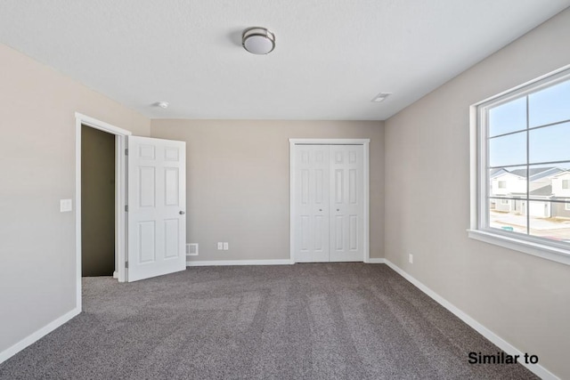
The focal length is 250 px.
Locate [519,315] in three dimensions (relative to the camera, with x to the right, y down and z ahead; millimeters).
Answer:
(1740, 931, 1865)

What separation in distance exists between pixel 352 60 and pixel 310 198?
2.45 meters

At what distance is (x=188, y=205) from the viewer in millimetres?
4141

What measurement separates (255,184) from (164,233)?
1558 mm

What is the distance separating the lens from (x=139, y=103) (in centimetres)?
335

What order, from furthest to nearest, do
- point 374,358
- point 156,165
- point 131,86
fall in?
point 156,165
point 131,86
point 374,358

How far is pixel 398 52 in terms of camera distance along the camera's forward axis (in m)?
2.07

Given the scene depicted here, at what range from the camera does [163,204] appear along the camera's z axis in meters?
3.73

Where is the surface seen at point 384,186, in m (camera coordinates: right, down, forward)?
(1.70, -0.06, 4.30)

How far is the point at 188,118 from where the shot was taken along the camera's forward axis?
411 cm

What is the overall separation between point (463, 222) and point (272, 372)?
2.20 metres

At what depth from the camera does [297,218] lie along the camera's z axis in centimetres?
427

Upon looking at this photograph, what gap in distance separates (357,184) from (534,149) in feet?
8.32

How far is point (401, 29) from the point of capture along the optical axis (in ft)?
5.76

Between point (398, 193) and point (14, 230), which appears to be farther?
point (398, 193)

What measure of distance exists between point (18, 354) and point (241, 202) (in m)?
2.82

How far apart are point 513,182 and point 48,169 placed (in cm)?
400

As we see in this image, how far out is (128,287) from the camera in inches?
128

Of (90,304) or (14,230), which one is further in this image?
(90,304)

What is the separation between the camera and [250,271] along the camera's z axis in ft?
12.6

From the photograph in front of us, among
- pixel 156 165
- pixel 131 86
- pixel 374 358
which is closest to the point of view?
pixel 374 358

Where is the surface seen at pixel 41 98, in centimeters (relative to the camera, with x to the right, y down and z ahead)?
(-215, -81, 222)

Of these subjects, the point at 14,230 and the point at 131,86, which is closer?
the point at 14,230
